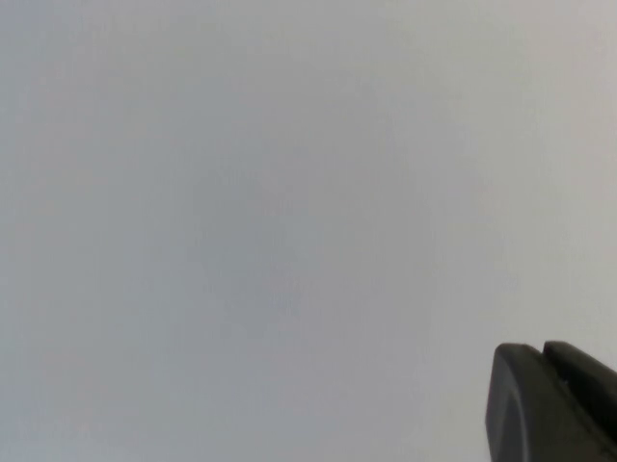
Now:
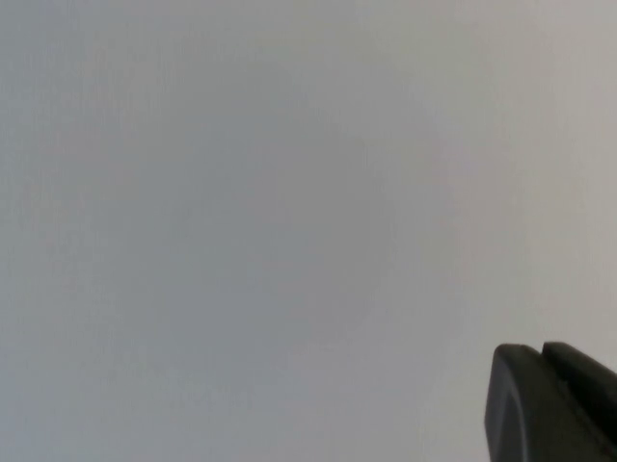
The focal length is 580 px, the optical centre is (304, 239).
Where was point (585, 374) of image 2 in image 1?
on the gripper
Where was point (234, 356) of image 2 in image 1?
[232, 172]
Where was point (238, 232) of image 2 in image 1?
[231, 29]
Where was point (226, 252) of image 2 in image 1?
[218, 53]
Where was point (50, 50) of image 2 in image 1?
out of view
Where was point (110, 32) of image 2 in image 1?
out of view
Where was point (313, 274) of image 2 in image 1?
[316, 78]
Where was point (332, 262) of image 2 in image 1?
[336, 63]
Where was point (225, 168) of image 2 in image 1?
out of view
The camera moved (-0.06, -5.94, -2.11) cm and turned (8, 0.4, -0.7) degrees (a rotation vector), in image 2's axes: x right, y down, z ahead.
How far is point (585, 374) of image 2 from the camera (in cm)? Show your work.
In image 1: it moves with the camera, so can't triangulate
Depth ≈ 9.5 cm
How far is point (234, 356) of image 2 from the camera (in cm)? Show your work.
In image 1: (232, 172)
Lens distortion: small
Corrected for the turn = (232, 172) rotated by (-8, -0.4, 0.7) degrees = (229, 252)
Disparity in y = 252 - 356 = -104 px
Pixels from centre = 252 - 239 = 13 px
Depth = (focal length · move down - pixels from centre · move ahead) / disparity = (580 · (-5.94) - 13 · (-2.11)) / (-104) = (-3445.2 - (-27.43)) / (-104) = -3417.77 / (-104) = 32.9 cm
